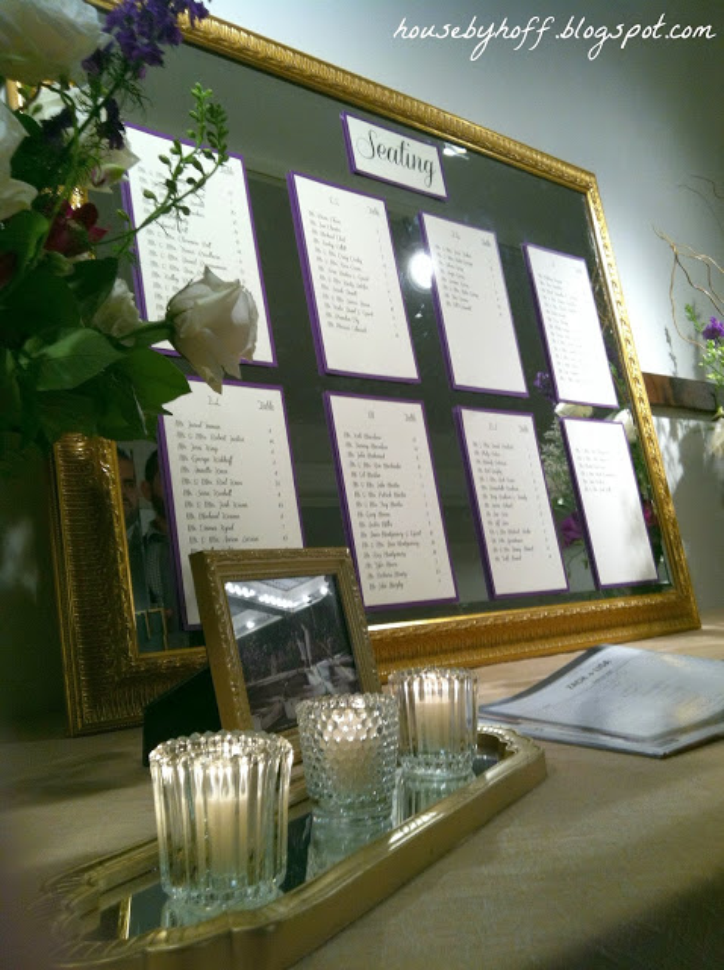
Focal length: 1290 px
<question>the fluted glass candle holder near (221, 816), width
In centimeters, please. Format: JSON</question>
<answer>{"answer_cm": 5.5}</answer>
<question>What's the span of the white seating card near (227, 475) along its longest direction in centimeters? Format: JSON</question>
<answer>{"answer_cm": 18.3}</answer>
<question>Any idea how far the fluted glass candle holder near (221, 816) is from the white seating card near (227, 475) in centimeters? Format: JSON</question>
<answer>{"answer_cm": 45.7}</answer>
